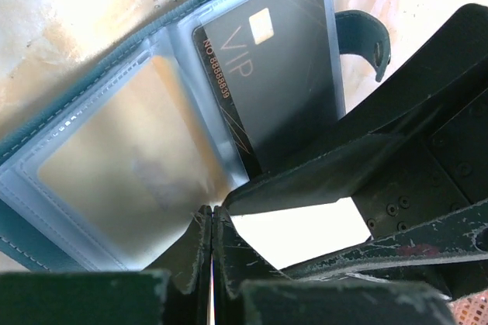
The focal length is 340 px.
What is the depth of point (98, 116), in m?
0.10
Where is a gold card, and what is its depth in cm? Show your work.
Location: (134, 171)
Edge pixels: (89, 222), (197, 119)
Apparent size = sqrt((197 - 89)^2 + (222 - 119)^2) = 149 px
Physical size ≈ 5.6 cm
Depth = focal length * physical size / apparent size = 340 * 5.6 / 149 = 12.8 cm
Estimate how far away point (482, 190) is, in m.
0.13
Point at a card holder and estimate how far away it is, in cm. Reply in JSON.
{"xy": [6, 200], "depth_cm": 9.3}
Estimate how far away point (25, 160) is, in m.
0.09
